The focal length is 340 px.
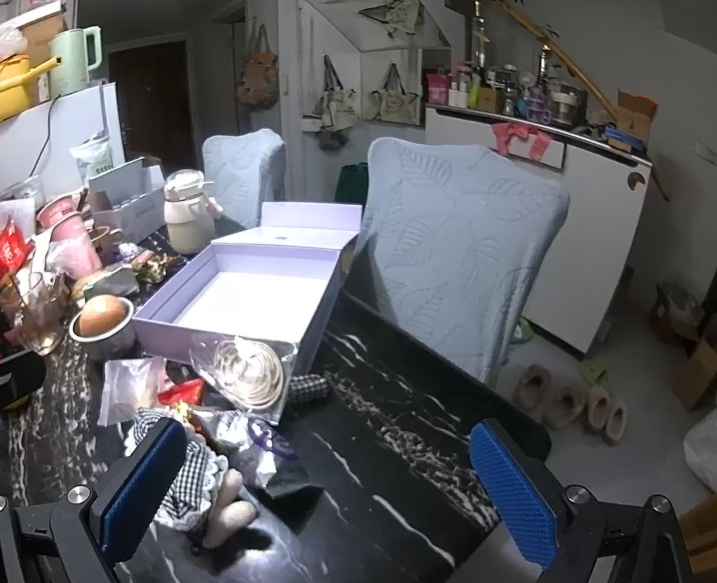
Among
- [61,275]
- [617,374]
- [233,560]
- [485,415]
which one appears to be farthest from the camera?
[617,374]

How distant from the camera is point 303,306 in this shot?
0.485 meters

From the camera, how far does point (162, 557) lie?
180mm

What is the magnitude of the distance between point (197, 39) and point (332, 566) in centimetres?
427.0

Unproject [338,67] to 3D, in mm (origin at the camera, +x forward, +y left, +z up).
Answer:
(1991, 102, 1534)

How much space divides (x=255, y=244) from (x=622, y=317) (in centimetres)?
227.7

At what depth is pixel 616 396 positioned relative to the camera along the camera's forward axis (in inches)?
47.86

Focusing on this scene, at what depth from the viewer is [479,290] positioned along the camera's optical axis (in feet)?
1.998

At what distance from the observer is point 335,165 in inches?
91.75

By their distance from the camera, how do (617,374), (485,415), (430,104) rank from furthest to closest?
(430,104) > (617,374) > (485,415)

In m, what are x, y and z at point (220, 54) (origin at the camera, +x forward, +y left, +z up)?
(2.632, 1.291, 2.401)

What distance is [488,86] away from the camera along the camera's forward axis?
58.83 inches

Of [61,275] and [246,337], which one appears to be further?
[61,275]

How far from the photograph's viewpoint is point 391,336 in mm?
441

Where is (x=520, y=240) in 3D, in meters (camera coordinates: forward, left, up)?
(0.554, -0.284, 0.092)

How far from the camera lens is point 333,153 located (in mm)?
2276

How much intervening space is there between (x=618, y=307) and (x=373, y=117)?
220.0 cm

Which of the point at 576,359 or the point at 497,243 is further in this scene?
the point at 576,359

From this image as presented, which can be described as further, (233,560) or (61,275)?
(61,275)

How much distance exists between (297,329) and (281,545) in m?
0.274

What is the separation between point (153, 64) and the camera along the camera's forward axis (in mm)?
2677

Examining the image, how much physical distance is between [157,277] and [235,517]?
456 mm

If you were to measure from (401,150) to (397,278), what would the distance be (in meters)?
0.283
